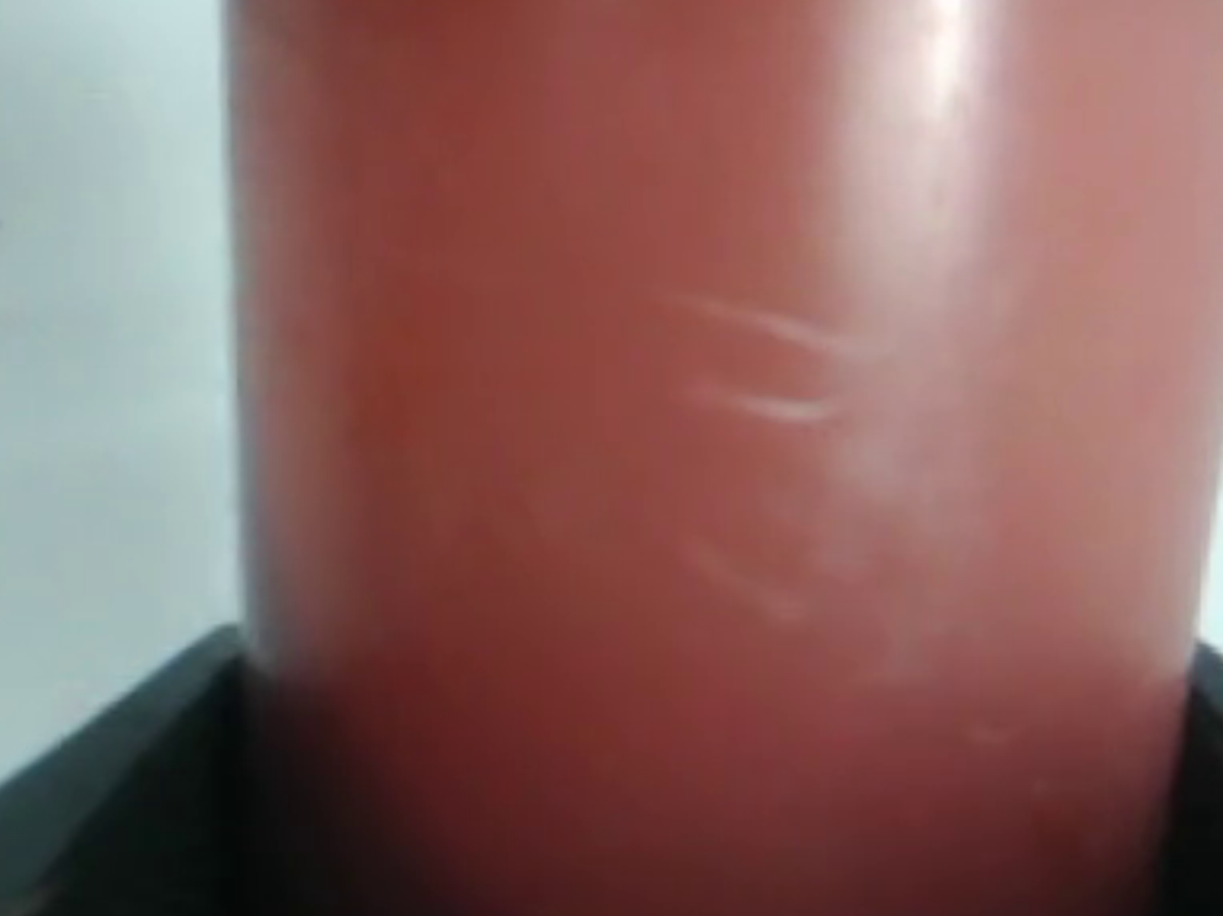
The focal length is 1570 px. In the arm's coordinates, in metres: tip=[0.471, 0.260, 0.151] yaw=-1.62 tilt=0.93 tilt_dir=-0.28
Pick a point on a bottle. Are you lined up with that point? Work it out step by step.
Bottle: pixel (737, 478)
Where the gripper would land, going straight down: (691, 818)
Gap right in the picture ≈ -0.014 m, ignoring height (the point only appears right of the landing spot because of the viewpoint)
Gap up in the picture ≈ 0.003 m
Picture right, in the arm's axes = (cos(yaw), sin(yaw)) = (cos(-1.62), sin(-1.62)) = (-0.049, -0.999)
Picture up, in the arm's axes = (-sin(yaw), cos(yaw)) = (0.999, -0.049)
Move = gap right × picture right + gap up × picture up = -0.014 × (-0.049, -0.999) + 0.003 × (0.999, -0.049) = (0.004, 0.014) m
New position = tip + move = (0.471, 0.260) + (0.004, 0.014) = (0.475, 0.274) m
Distance to move = √(0.004² + 0.014²) = 0.015 m
Lined up (within 0.02 m)? 0.015 < 0.02, so yes
